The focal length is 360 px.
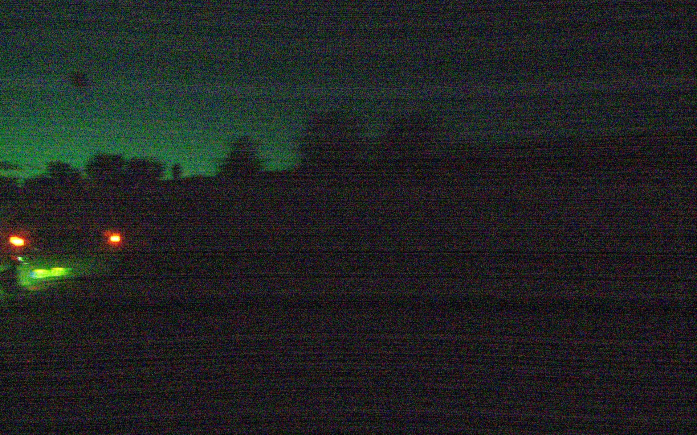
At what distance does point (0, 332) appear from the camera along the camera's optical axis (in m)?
5.16

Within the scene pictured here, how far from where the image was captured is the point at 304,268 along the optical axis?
11655 mm

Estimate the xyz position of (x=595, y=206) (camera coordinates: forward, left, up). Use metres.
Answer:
(11.76, -8.14, 0.55)

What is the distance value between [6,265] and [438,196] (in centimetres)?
1540

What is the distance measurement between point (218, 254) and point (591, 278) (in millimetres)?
13831

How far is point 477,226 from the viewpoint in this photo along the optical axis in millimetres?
13249

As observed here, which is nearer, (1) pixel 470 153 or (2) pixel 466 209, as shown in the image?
(2) pixel 466 209

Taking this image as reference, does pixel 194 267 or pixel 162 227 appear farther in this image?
pixel 162 227

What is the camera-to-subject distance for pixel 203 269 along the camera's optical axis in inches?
501

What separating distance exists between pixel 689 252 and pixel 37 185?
55.1 metres

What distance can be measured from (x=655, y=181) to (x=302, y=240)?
47.9 ft

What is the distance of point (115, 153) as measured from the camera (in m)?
43.0

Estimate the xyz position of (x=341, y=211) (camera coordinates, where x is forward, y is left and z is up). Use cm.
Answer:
(1914, 41, 67)

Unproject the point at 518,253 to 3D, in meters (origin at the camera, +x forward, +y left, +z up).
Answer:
(11.38, -5.41, -0.89)

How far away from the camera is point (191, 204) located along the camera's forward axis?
27.3 m

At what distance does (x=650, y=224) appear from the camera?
1042 cm

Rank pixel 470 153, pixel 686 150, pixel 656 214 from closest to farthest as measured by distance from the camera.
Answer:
pixel 656 214
pixel 686 150
pixel 470 153

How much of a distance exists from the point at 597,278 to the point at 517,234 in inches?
116

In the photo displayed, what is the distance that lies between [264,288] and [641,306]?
323 inches

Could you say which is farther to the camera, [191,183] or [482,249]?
[191,183]

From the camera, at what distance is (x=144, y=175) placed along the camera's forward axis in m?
37.3

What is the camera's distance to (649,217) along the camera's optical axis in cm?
1072

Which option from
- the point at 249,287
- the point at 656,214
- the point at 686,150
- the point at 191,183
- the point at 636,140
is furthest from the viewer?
the point at 191,183
